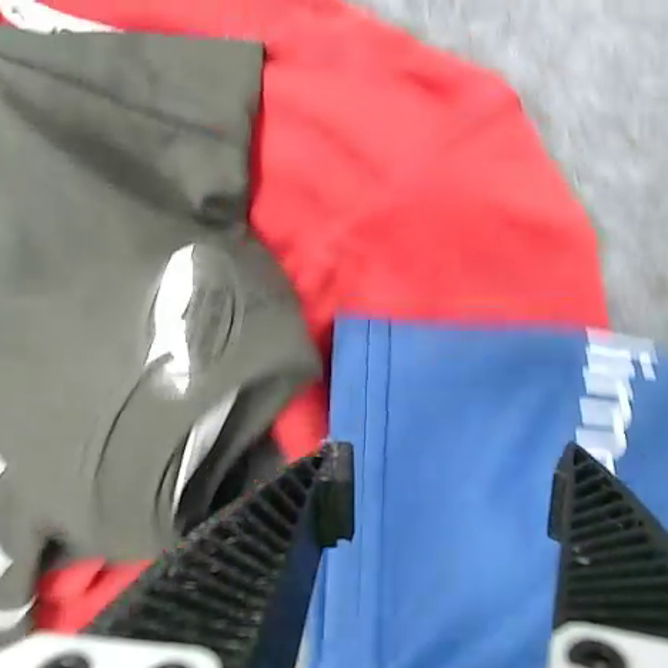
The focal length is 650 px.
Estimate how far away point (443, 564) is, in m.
0.197
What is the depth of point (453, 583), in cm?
19.7
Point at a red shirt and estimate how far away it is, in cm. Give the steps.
Pixel: (418, 187)
Opposite edges: (250, 222), (458, 59)
Span in the image = √((458 - 250)² + (222 - 59)²) = 264 px
True span ≈ 8.1 cm
Depth = focal length · true span / span in the image = 650 · 8.1 / 264 = 19.9 cm
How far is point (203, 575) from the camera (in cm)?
8.9
